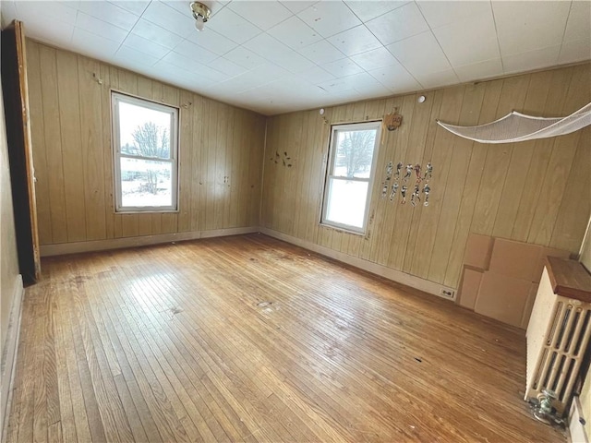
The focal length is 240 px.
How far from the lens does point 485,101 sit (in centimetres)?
266

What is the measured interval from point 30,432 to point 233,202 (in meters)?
4.28

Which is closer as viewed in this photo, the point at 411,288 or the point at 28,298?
the point at 28,298

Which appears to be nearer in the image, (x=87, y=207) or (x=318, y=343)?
(x=318, y=343)

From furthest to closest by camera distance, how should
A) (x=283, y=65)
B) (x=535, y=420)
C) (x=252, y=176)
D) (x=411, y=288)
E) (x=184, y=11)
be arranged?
(x=252, y=176), (x=411, y=288), (x=283, y=65), (x=184, y=11), (x=535, y=420)

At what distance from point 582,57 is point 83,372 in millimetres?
4518

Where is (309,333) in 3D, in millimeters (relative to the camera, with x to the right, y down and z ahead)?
(125, 984, 2100)

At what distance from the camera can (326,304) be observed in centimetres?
264

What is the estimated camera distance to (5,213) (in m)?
1.82

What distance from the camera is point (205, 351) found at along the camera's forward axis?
1.78 m

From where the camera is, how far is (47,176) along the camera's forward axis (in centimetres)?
307

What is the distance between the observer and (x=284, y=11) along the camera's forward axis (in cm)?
186

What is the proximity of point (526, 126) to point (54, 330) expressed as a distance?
14.8ft

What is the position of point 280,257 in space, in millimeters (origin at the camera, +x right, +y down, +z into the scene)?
(-255, 611, 4012)

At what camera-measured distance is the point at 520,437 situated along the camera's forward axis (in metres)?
1.35

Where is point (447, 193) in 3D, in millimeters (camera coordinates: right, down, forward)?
(1874, -347, 2955)

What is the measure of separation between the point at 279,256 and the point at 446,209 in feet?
8.32

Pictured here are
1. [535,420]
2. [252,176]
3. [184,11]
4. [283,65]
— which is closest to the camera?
[535,420]

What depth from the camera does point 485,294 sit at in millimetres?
2674

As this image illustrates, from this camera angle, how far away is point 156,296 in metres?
2.47

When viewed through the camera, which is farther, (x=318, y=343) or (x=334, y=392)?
(x=318, y=343)

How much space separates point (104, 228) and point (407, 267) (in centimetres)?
448

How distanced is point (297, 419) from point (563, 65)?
3634 millimetres
